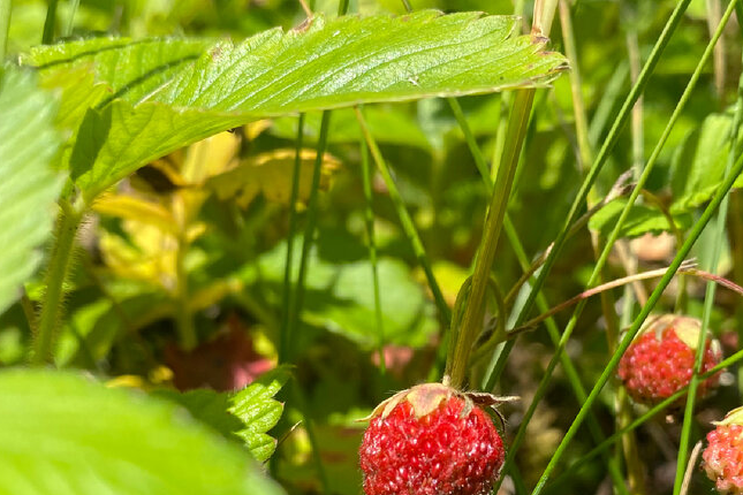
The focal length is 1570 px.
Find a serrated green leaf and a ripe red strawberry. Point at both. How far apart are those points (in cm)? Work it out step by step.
Serrated green leaf: pixel (275, 78), depth: about 13.2 cm
Ripe red strawberry: pixel (429, 454), depth: about 14.0 cm
Offset in the image plane: about 3.4 cm
Depth offset = 14.0 - 13.2 = 0.8 cm
Distance = sqrt(offset in the image plane^2 + depth offset^2) = sqrt(3.4^2 + 0.8^2) = 3.5 cm
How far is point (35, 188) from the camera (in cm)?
10.7
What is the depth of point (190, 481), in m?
0.091
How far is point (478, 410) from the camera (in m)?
0.143
